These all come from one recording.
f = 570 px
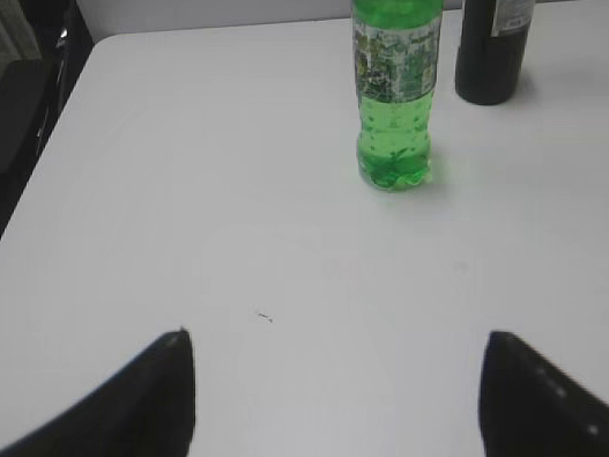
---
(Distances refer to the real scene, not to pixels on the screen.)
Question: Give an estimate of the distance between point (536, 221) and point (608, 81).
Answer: around 8 inches

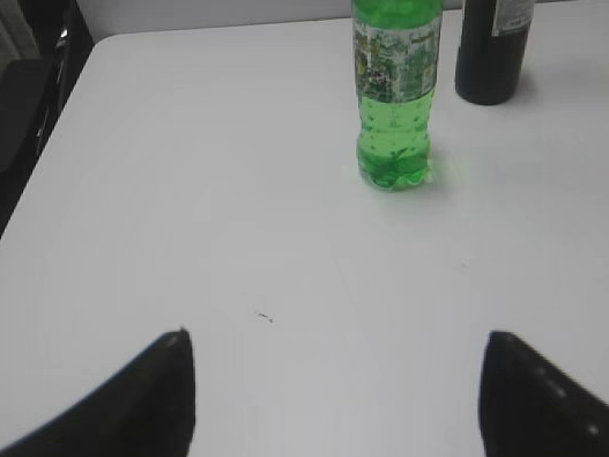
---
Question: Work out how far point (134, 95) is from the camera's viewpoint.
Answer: around 24 inches

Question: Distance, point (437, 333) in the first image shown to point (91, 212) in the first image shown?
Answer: around 12 inches

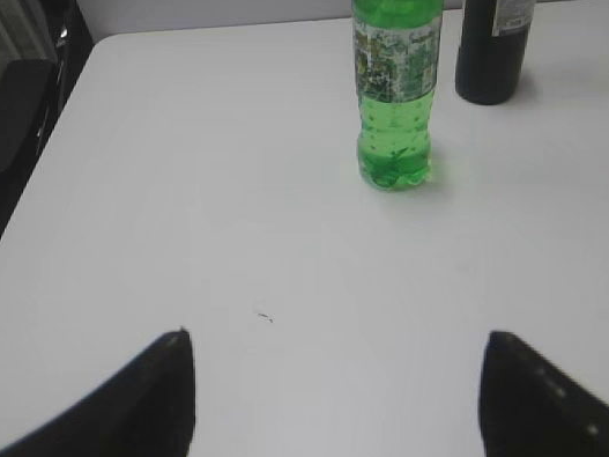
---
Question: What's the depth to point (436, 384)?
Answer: around 14 inches

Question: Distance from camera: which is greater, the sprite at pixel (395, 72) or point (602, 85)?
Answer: point (602, 85)

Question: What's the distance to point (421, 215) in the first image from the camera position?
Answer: around 18 inches

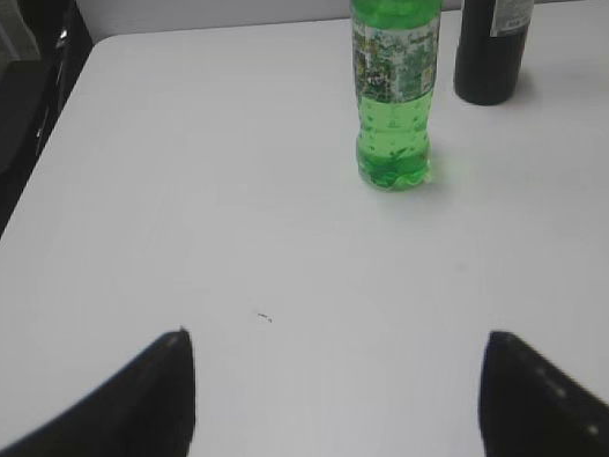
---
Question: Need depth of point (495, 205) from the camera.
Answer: around 18 inches

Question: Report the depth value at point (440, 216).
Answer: around 18 inches

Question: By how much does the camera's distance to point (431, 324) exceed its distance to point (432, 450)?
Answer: around 2 inches

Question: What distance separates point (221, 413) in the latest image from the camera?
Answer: around 14 inches

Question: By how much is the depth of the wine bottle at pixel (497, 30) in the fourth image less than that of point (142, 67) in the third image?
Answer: 6 inches

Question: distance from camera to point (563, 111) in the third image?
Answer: around 21 inches

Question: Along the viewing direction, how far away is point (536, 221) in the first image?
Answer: around 18 inches

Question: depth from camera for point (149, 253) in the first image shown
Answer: around 18 inches

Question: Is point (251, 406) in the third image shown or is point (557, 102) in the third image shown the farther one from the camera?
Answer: point (557, 102) in the third image shown

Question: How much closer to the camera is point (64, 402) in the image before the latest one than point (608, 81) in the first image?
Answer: 7 inches

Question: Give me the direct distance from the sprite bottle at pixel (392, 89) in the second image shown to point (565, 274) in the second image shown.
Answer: around 7 inches

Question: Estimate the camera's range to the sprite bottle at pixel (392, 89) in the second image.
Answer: around 16 inches

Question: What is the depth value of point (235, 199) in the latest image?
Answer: around 19 inches

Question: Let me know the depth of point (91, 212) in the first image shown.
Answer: around 19 inches

